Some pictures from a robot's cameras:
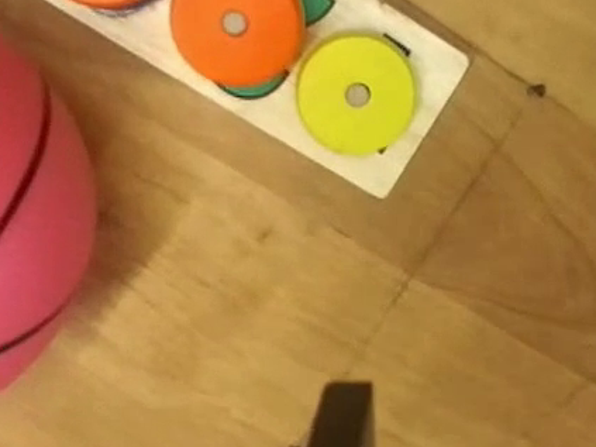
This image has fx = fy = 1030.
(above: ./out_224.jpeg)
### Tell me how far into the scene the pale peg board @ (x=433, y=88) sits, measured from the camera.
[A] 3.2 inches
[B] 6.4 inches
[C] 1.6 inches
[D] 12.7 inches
[D]

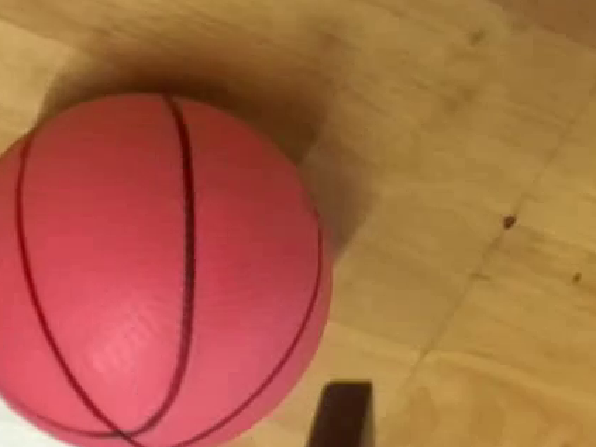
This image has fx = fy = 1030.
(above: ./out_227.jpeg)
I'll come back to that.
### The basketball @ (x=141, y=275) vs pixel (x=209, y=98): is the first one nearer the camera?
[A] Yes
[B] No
[A]

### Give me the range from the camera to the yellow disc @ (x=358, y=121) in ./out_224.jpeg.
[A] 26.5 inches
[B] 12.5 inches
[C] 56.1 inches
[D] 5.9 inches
[B]

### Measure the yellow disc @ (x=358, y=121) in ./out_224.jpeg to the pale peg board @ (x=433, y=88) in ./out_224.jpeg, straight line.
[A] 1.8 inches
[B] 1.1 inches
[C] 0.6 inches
[B]

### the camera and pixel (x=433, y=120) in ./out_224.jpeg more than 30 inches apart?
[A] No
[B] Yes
[A]

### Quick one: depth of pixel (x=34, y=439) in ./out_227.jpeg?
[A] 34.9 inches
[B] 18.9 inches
[B]

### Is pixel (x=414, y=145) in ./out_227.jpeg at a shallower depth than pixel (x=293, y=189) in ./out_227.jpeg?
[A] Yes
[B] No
[B]

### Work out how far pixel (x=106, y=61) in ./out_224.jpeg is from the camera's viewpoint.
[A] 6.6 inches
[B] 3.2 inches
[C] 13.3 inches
[C]

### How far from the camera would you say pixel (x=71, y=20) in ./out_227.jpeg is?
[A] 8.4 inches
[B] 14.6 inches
[B]

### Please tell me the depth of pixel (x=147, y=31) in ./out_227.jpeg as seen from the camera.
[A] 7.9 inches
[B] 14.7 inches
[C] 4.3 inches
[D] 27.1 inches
[B]

